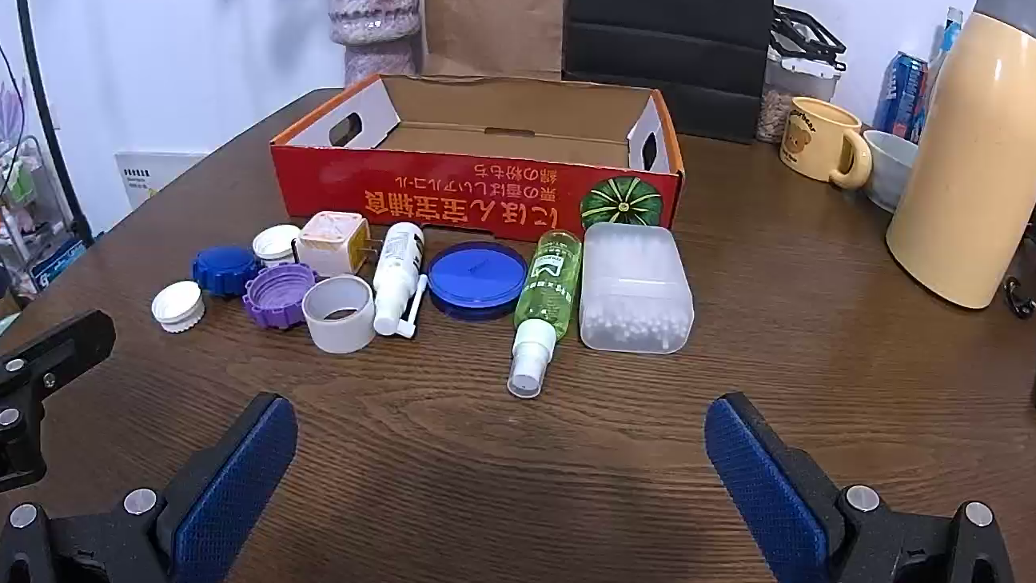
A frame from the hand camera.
Q: For a 5 cm opening, is the green bottle near x=547, y=299 narrow enough? Return JSON.
A: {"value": true}
Q: What depth does the camera see the mug near x=822, y=143 at? Use centimetres. Return JSON.
A: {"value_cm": 46.5}
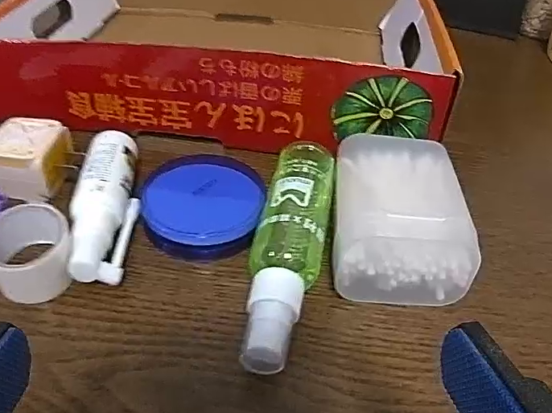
Q: For a 6 cm opening, is the green spray bottle narrow enough? Return JSON.
A: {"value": true}
Q: What depth does the camera see the blue round lid near x=201, y=198 at? Use centimetres. Return JSON.
A: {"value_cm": 25.3}
